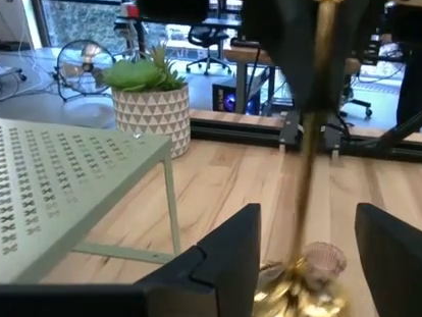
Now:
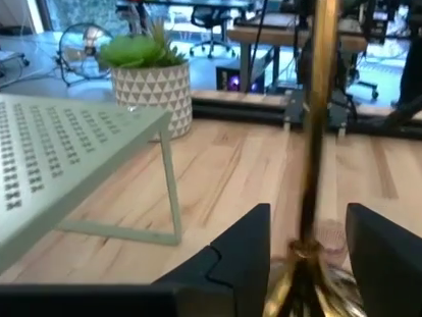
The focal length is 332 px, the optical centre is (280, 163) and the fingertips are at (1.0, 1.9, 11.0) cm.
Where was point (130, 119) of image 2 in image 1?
[136, 146]
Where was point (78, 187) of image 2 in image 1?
[91, 213]
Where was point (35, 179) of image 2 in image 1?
[51, 206]
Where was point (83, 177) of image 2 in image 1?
[95, 204]
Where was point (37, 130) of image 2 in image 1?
[49, 157]
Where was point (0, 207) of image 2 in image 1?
[21, 232]
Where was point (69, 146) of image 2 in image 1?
[81, 172]
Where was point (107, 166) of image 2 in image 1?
[117, 193]
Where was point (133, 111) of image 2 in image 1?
[138, 138]
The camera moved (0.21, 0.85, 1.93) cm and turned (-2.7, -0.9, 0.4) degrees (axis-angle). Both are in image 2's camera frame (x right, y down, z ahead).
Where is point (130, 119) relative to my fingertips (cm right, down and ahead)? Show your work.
In image 1: (136, 146)
Lens distortion: small
Without the rotation = (136, 146) rotated by (2.7, 0.9, -0.4) degrees = (142, 131)
Parallax in x = 142 − 130 = 12 px
Pixels from centre = 142 − 280 = -138 px
Depth = (focal length × move right − pixels from centre × move ahead) / parallax = (332 × 0.21 − (-138) × 1.93) / 12 = (69.72 − (-266.34)) / 12 = 336.06 / 12 = 28.0 cm
Right of the camera = (x − centre x) × depth / focal length = (130 − 280) × 28.0 / 332 = -12.7 cm
Down from the camera = (y − centre y) × depth / focal length = (119 − 163) × 28.0 / 332 = -3.7 cm
Offset = (right, down, depth) − fingertips = (-12.7, -3.7, 28.0) − (1.0, 1.9, 11.0) = (-13.7, -5.6, 17.0) cm
Between the fingers? no
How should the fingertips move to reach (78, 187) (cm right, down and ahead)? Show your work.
In image 1: (91, 213)
Lens distortion: small
Without the rotation = (91, 213) rotated by (2.7, 0.9, -0.4) degrees = (99, 198)
Parallax in x = 99 − 78 = 21 px
Pixels from centre = 99 − 280 = -181 px
Depth = (focal length × move right − pixels from centre × move ahead) / parallax = (332 × 0.21 − (-181) × 1.93) / 21 = (69.72 − (-349.33)) / 21 = 419.05 / 21 = 20.0 cm
Right of the camera = (x − centre x) × depth / focal length = (78 − 280) × 20.0 / 332 = -12.2 cm
Down from the camera = (y − centre y) × depth / focal length = (187 − 163) × 20.0 / 332 = 1.4 cm
Offset = (right, down, depth) − fingertips = (-12.2, 1.4, 20.0) − (1.0, 1.9, 11.0) = (-13.2, -0.5, 9.0) cm
Between the fingers? no
